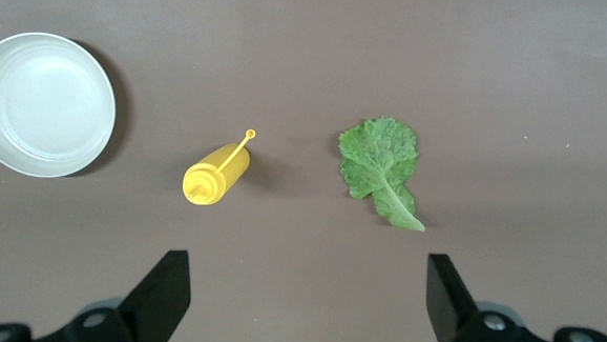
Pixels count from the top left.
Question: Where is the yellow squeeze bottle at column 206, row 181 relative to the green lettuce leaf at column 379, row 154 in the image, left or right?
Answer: left

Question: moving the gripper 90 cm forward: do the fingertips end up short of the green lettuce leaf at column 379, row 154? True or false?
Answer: False

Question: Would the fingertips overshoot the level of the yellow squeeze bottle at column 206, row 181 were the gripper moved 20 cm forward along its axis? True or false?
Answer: False

